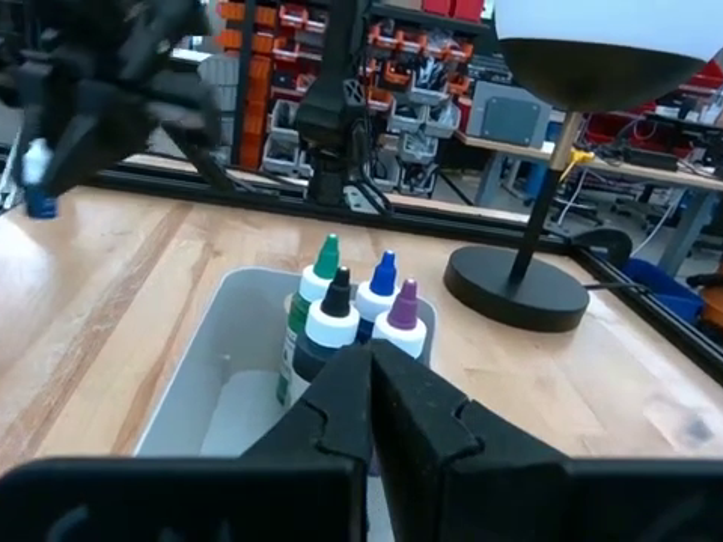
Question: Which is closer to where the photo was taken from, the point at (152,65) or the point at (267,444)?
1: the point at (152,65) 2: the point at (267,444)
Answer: 2: the point at (267,444)

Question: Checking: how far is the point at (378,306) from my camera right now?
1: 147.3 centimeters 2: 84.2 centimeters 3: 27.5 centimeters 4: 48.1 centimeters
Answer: 3: 27.5 centimeters

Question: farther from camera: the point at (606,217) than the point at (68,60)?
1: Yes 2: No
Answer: 1: Yes

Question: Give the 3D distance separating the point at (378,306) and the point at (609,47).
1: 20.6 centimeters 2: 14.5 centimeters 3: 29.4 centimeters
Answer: 3: 29.4 centimeters

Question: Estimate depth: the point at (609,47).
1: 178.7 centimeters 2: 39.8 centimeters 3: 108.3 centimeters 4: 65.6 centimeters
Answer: 2: 39.8 centimeters

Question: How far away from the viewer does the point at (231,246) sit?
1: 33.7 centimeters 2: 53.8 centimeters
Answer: 2: 53.8 centimeters

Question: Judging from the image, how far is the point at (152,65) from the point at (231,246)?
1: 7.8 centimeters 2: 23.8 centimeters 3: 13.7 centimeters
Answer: 2: 23.8 centimeters

